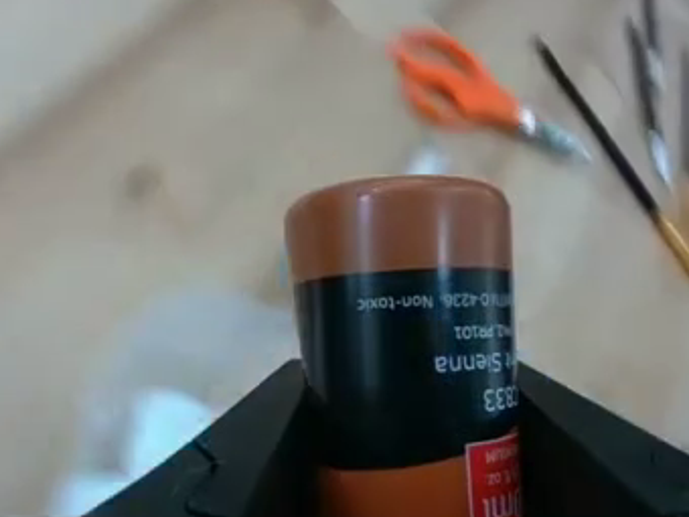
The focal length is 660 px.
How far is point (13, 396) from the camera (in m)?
0.214
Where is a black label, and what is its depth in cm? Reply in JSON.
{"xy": [406, 331], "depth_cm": 8.0}
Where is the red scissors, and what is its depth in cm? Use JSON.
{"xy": [458, 100], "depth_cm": 35.3}
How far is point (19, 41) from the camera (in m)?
0.263
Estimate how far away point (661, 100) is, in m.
0.452
